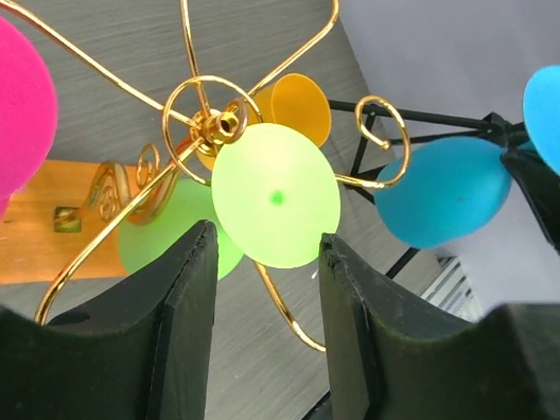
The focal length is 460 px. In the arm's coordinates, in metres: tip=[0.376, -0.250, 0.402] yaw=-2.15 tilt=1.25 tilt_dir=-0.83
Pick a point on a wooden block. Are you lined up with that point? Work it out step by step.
Wooden block: at (21, 255)
Going straight down, the gripper lands at: (33, 290)
Error right in the picture ≈ -0.017 m
Error up in the picture ≈ 0.031 m
Picture right, in the arm's axes = (cos(yaw), sin(yaw)) = (cos(-2.15), sin(-2.15)) = (-0.547, -0.837)
Picture up, in the arm's axes = (-sin(yaw), cos(yaw)) = (0.837, -0.547)
Move = error right × picture right + error up × picture up = -0.017 × (-0.547, -0.837) + 0.031 × (0.837, -0.547) = (0.035, -0.003) m
New position = tip + move = (0.376, -0.250) + (0.035, -0.003) = (0.411, -0.253) m
Length of the move = √(0.035² + (-0.003)²) = 0.035 m
Lined up (within 0.02 m)? 0.035 ≥ 0.02, so no
